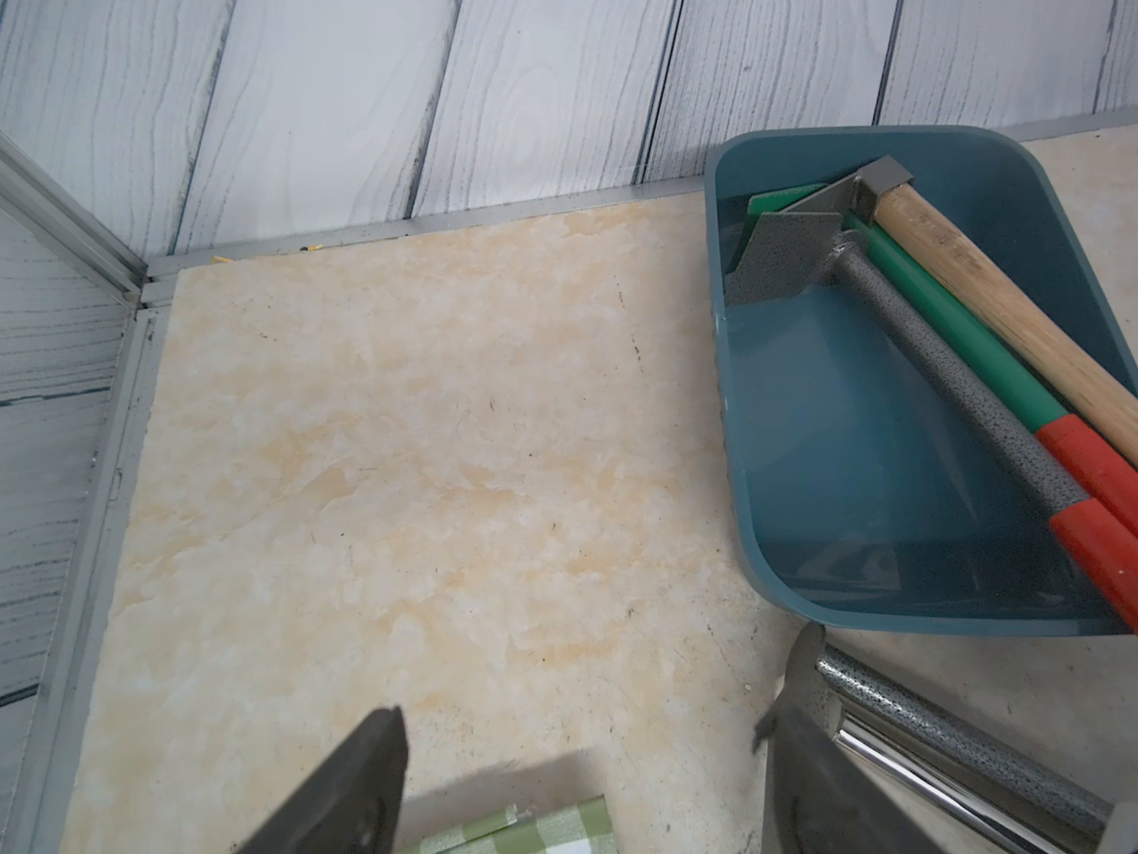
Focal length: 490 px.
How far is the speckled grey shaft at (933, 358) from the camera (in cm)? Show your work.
Physical span ≈ 20.4 cm
Opposite edges: (835, 252), (1068, 506)
Span in pixels = sqrt((1068 - 835)^2 + (506 - 252)^2) = 345 px
Distance from the camera = focal length * physical span / span in pixels = 490 * 20.4 / 345 = 29.0 cm
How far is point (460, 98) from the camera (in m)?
0.402
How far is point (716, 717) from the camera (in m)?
0.297
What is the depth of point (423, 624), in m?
0.323
